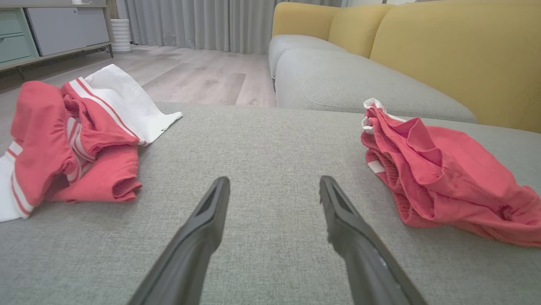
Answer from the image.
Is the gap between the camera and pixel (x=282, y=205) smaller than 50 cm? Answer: Yep
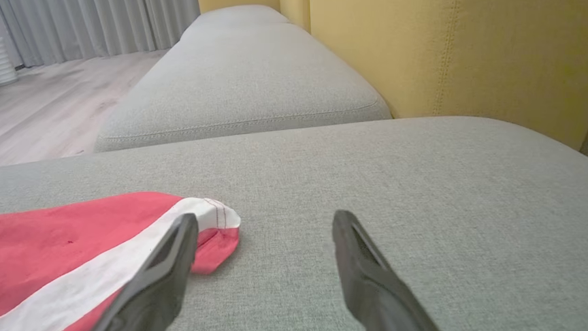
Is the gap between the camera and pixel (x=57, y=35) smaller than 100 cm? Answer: Nope
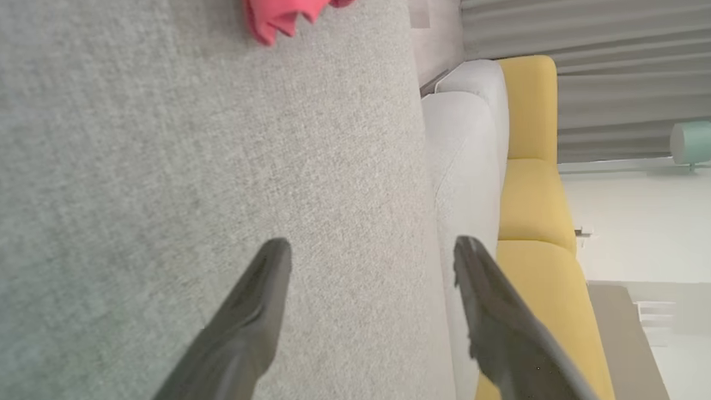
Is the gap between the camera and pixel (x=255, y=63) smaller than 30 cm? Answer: Yep
